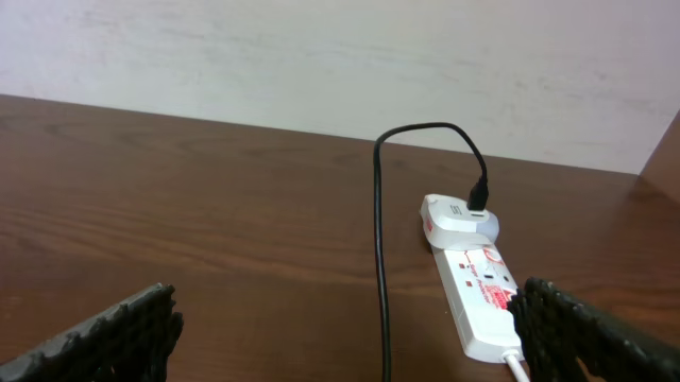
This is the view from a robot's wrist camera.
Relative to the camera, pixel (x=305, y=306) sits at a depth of 29.6 cm.
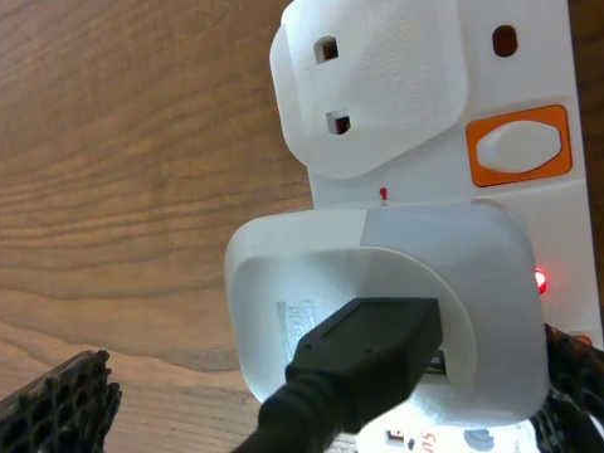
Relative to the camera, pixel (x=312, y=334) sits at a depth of 6.3 cm.
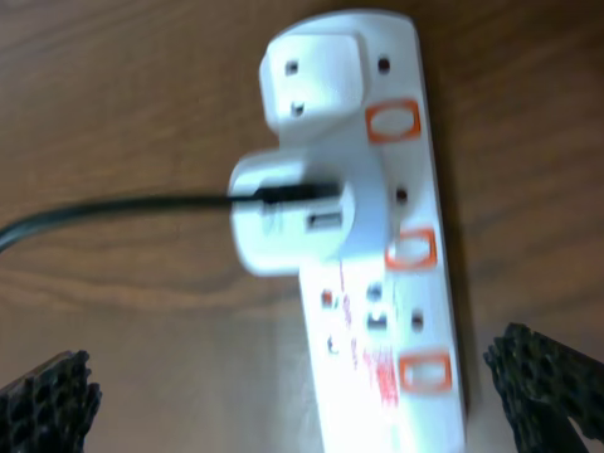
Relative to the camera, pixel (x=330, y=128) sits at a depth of 18.0 cm.
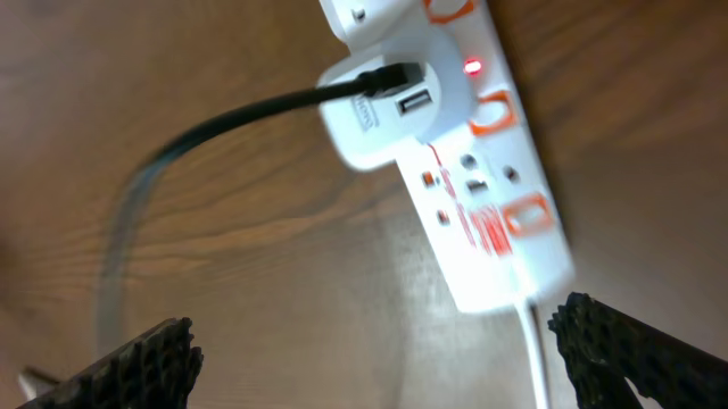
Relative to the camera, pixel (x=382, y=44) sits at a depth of 15.5 cm.
